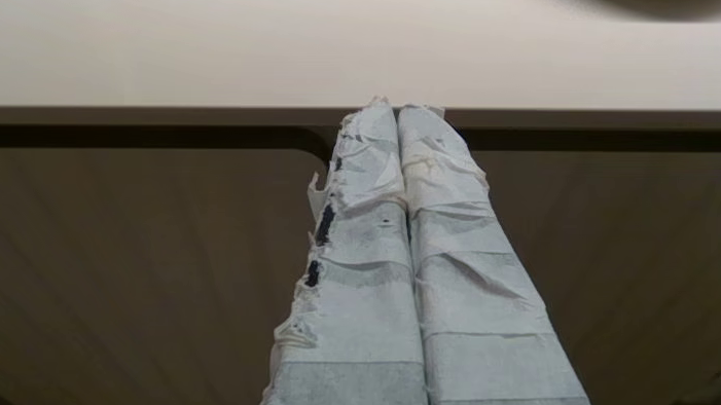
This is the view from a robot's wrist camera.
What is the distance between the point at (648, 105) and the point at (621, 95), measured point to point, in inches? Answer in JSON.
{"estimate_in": 0.6}
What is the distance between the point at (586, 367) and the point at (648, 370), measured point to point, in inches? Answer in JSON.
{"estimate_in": 2.8}
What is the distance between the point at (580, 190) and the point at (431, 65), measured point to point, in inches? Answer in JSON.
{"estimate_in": 5.1}
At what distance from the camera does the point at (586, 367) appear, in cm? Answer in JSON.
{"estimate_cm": 72.5}
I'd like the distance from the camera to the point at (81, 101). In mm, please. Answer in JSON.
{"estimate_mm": 349}
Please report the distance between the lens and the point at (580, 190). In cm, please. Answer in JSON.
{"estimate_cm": 41.9}
